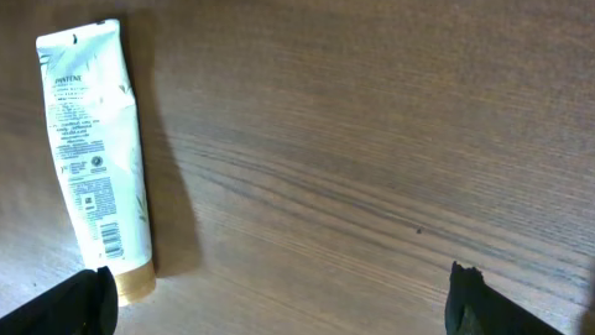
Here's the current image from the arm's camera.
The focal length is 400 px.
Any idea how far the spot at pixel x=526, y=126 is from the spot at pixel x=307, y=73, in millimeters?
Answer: I'd say 128 mm.
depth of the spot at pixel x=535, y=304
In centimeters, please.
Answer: 24.1 cm or so.
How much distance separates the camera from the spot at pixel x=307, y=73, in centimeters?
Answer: Approximately 25.9 cm.
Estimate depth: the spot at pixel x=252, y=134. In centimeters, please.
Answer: 28.0 cm or so.
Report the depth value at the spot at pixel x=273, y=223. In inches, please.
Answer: The depth is 11.4 in.
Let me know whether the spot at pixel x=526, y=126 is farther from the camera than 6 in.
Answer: yes
